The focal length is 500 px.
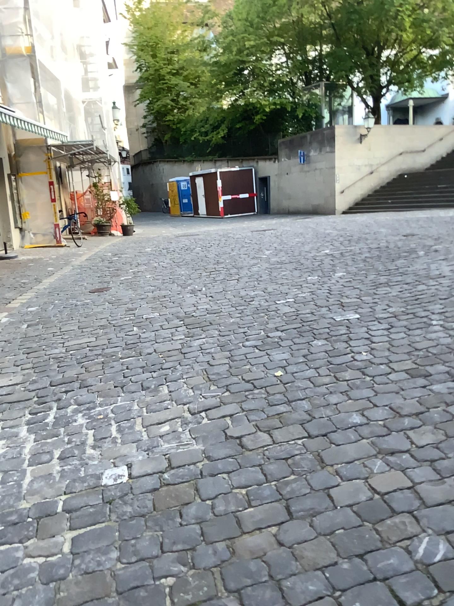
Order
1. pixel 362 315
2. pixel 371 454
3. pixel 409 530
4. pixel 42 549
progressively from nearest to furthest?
pixel 409 530
pixel 42 549
pixel 371 454
pixel 362 315

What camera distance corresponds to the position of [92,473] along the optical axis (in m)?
2.41

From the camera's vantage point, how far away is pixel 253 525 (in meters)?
1.91

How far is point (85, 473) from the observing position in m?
2.42

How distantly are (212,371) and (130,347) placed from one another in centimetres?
100

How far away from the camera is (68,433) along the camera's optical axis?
286 cm

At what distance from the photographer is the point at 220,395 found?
3.07 meters

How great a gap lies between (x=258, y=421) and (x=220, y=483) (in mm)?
550

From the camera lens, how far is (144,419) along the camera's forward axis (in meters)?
2.89

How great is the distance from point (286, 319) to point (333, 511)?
2.60 m

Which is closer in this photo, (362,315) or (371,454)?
(371,454)

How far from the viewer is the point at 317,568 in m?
1.67

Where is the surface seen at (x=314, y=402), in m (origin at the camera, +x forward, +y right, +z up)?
(2.81, 0.49, -0.59)

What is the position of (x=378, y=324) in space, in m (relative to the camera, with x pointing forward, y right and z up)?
(3.98, 1.21, -0.22)

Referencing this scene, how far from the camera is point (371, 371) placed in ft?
10.2

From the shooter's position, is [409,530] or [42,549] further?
[42,549]

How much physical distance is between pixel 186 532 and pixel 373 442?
3.15ft

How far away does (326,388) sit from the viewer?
2973 mm

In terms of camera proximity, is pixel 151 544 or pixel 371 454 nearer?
pixel 151 544

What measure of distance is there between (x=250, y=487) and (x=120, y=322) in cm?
310

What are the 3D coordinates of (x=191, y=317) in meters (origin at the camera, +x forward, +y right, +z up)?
(4.84, -0.33, -0.20)

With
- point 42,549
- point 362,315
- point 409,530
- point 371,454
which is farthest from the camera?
point 362,315

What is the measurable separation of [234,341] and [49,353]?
159cm
